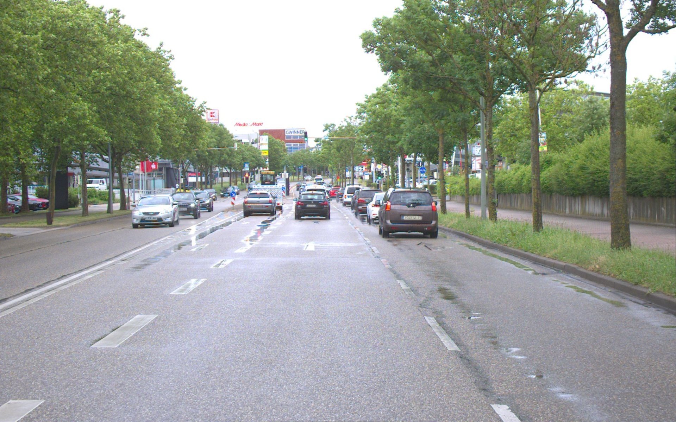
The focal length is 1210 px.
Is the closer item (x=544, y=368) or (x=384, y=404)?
(x=384, y=404)

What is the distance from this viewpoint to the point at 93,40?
4564 cm

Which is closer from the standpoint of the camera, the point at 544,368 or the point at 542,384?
the point at 542,384

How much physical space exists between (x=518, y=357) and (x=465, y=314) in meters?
3.71

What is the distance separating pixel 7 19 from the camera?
124 feet

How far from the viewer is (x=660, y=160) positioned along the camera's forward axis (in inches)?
1566

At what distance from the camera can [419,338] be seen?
12599 mm

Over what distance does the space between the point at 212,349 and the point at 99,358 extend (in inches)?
45.9

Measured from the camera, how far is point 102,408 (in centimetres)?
861

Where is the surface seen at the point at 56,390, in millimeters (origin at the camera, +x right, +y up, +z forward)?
(-2144, -1403, 9268)

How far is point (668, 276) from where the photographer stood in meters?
17.8

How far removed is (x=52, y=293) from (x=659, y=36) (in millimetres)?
11363

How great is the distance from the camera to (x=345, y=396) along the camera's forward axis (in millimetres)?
9068

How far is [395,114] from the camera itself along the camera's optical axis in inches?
2789

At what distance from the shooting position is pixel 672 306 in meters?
16.2

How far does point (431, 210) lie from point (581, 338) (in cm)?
2534

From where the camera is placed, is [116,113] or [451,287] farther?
[116,113]

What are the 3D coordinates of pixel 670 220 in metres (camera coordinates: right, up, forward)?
(11.14, -0.45, 40.15)

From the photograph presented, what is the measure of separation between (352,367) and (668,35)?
13.0 meters

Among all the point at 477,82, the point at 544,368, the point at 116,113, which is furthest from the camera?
the point at 116,113

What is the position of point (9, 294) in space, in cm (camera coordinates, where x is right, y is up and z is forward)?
(-481, -129, 1776)

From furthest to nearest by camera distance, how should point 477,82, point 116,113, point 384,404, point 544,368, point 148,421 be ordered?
point 116,113 > point 477,82 > point 544,368 > point 384,404 > point 148,421

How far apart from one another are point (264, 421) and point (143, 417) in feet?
2.75
